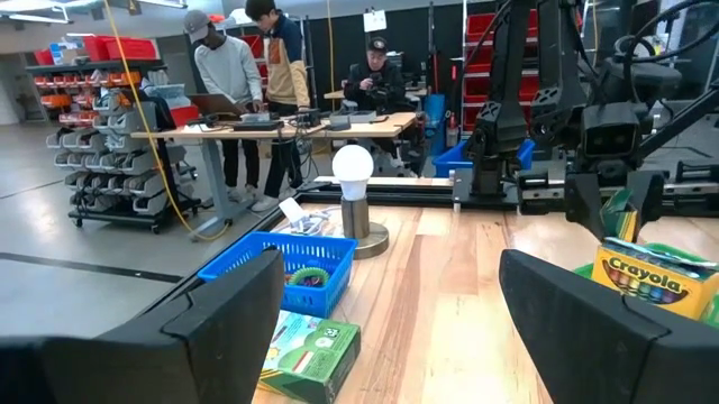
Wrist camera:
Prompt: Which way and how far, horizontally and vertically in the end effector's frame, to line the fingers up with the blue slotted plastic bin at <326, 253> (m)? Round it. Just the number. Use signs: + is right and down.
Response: (-0.06, 0.16)

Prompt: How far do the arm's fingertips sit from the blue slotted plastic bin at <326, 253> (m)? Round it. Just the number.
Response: 0.35

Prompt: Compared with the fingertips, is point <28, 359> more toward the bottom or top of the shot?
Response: bottom

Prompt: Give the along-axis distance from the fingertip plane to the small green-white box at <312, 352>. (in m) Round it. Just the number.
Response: 0.15

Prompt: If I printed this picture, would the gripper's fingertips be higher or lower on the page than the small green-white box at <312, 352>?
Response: higher

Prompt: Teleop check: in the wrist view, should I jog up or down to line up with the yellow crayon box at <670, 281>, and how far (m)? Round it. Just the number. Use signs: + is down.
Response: 0.09

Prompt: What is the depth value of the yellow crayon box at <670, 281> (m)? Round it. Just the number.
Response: 0.27

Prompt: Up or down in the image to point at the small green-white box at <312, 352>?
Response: down

